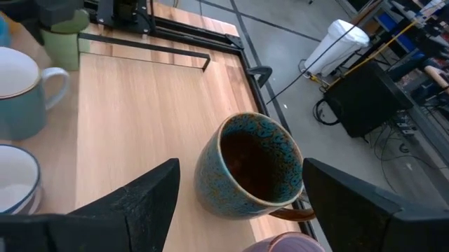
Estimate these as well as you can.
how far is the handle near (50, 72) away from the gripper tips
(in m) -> 0.375 m.
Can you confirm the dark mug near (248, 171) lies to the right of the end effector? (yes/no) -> Yes.
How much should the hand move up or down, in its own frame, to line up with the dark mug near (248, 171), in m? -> Down: 0.101 m.
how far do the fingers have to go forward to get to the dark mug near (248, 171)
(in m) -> 0.160 m.
